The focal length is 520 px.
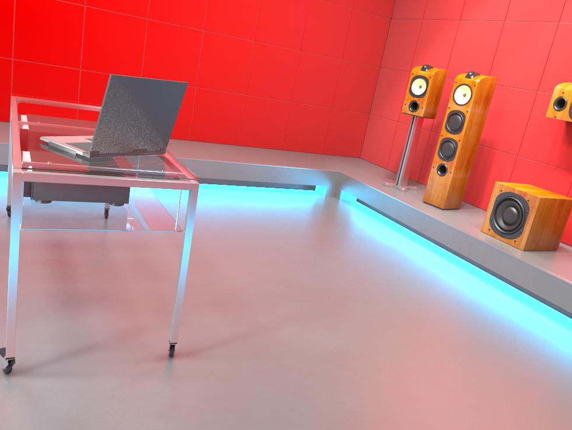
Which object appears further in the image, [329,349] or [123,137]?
[329,349]

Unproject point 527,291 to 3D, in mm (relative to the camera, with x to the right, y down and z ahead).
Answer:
(1537, 484, 3304)

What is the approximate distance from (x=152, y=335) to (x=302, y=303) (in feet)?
2.64

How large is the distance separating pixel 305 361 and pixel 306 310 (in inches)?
17.7

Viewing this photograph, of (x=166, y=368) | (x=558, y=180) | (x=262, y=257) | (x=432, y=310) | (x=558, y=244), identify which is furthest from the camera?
(x=558, y=180)

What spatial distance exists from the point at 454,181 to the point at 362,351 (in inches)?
86.3

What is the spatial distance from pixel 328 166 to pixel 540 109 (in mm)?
1877

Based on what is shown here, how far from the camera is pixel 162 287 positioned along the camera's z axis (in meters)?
2.46

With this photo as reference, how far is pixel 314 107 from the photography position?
5.41 meters

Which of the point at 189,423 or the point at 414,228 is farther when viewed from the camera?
the point at 414,228

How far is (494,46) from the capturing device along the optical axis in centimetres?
431

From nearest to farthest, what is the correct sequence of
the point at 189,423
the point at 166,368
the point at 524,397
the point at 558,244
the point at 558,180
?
the point at 189,423
the point at 166,368
the point at 524,397
the point at 558,244
the point at 558,180

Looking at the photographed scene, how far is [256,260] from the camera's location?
2998 mm

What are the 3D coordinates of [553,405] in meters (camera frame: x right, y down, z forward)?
(1.08, 0.77, 2.10)

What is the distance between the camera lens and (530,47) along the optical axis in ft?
13.1

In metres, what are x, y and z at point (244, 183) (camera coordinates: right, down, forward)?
(-0.37, -0.28, 4.66)

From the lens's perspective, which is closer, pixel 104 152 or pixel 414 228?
pixel 104 152

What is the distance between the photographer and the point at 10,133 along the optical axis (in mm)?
2781

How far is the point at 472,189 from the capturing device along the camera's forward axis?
4458 mm

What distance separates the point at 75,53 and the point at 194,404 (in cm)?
351

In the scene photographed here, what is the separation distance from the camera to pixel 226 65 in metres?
4.85

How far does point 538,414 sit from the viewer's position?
79.1 inches

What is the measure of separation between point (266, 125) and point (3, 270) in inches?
130
